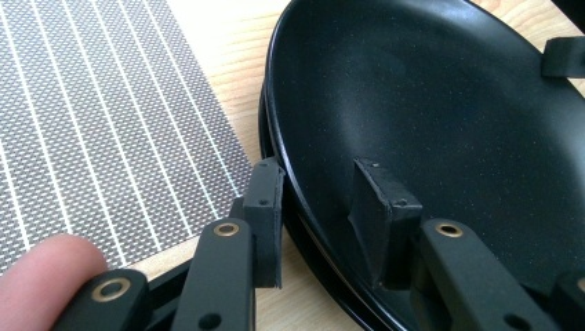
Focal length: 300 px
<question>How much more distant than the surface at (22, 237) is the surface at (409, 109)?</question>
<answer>0.071 metres</answer>
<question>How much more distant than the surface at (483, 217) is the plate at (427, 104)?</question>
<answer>0.025 metres</answer>
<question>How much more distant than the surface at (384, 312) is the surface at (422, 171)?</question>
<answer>0.082 metres</answer>
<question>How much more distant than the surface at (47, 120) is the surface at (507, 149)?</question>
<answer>0.060 metres</answer>
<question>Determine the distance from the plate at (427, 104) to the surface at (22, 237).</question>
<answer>0.205 metres</answer>
